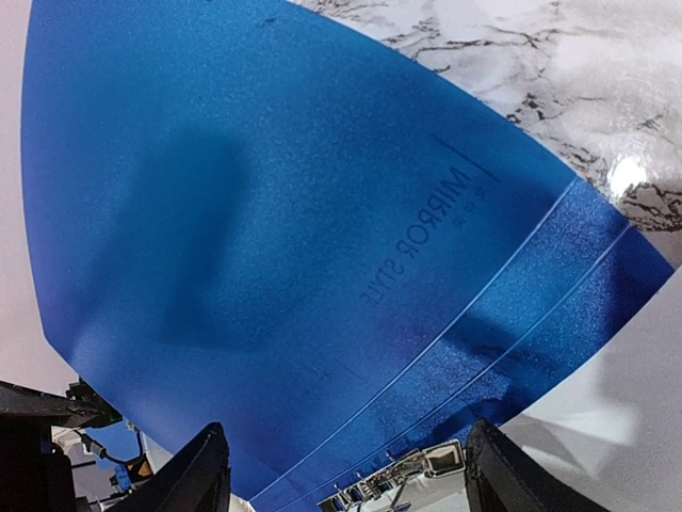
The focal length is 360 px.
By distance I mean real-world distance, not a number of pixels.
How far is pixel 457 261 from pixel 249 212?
2.63 inches

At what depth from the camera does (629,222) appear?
0.071 metres

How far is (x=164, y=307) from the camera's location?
15.6cm

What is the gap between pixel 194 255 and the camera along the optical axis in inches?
5.25

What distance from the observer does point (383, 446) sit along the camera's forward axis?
0.454ft

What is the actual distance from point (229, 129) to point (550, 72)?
96 millimetres

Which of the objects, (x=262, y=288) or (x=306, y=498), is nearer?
(x=262, y=288)

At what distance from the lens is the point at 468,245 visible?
0.097 m

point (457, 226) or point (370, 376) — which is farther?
point (370, 376)

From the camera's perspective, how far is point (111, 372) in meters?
0.216

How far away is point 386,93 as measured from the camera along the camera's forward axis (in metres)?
0.085

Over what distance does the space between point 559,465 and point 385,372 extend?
0.070 m

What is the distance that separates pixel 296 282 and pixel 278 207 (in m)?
0.027

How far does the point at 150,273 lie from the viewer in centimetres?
14.8

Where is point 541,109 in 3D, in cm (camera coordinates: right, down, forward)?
(5.5, -4.0, 8.5)

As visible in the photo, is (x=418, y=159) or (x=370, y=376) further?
(x=370, y=376)

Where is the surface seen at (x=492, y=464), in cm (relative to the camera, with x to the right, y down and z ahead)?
(3.6, 5.0, 7.2)

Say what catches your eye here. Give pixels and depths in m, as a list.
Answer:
- folder [266, 213]: 0.114 m
